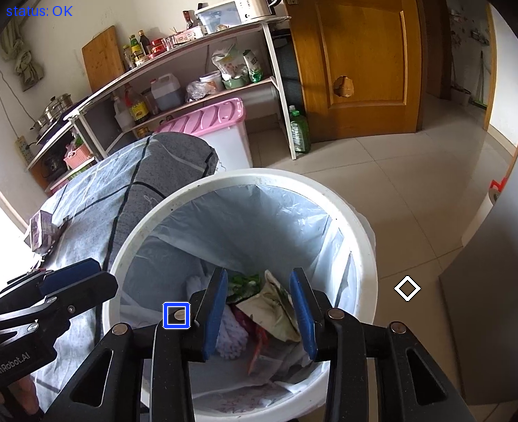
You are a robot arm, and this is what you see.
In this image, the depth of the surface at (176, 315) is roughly 7 centimetres.
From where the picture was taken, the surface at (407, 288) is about 53 centimetres away.
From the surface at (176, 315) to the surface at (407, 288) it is 72 centimetres.
